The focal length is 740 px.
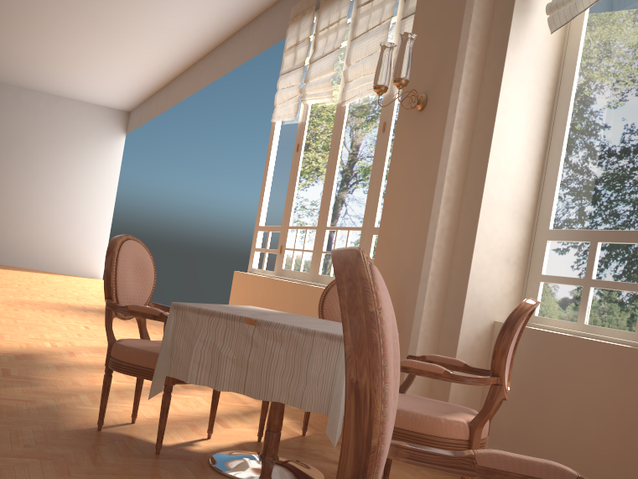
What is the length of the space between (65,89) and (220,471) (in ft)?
47.5

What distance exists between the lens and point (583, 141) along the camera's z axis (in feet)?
12.6

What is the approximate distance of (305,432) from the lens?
13.3ft

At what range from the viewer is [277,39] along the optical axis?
8.66 meters

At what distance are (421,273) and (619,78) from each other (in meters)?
1.34

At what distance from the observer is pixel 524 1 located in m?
3.98

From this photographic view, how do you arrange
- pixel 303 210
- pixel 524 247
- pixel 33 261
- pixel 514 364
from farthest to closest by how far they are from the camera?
pixel 33 261, pixel 303 210, pixel 524 247, pixel 514 364

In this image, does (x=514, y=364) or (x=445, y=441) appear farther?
(x=514, y=364)

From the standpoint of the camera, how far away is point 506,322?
2794 millimetres

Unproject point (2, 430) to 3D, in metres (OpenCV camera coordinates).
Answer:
(-1.36, 0.82, 3.10)

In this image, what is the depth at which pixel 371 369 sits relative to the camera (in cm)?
93

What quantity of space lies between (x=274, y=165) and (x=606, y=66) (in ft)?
14.5

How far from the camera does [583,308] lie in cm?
362

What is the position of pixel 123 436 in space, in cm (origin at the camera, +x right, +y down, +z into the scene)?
(-90, 91, 336)

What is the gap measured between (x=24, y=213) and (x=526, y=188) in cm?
1471

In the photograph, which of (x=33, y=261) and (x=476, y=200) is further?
(x=33, y=261)

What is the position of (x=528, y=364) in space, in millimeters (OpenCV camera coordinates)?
(1019, 610, 3662)

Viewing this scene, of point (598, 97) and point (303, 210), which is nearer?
point (598, 97)

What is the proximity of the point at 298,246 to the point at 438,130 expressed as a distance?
9.72ft

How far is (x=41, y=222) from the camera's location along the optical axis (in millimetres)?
16663

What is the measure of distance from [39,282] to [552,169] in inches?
424

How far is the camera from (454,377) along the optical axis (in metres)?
2.76

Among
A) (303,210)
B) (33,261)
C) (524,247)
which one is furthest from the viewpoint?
(33,261)
